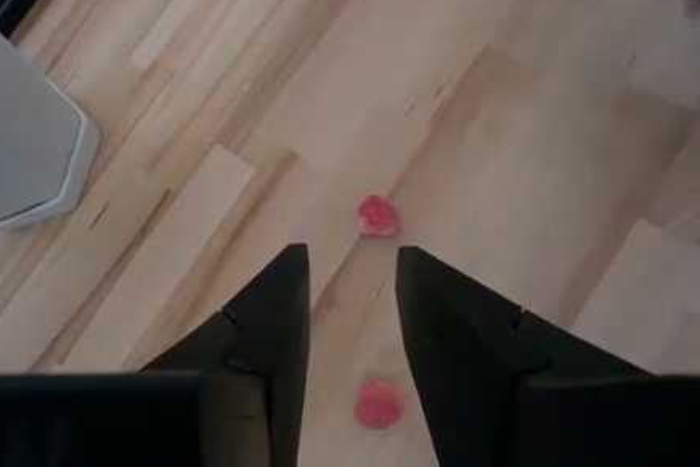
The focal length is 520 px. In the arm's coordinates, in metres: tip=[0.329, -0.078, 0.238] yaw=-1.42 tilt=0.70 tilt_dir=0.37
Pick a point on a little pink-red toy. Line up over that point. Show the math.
Little pink-red toy: at (378, 215)
Going straight down, the gripper lands at: (390, 334)
Offset right in the picture: about -0.004 m
Offset up in the picture: about 0.074 m
Picture right, in the arm's axes = (cos(yaw), sin(yaw)) = (cos(-1.42), sin(-1.42)) = (0.150, -0.989)
Picture up, in the arm's axes = (-sin(yaw), cos(yaw)) = (0.989, 0.150)
Move = offset right * picture right + offset up * picture up = -0.004 * (0.150, -0.989) + 0.074 * (0.989, 0.150) = (0.073, 0.015) m
Goal = tip + move = (0.329, -0.078) + (0.073, 0.015) = (0.402, -0.063) m
Distance to move = sqrt(0.073^2 + 0.015^2) = 0.075 m
Lined up before moving (within 0.02 m)? 0.075 >= 0.02, so no
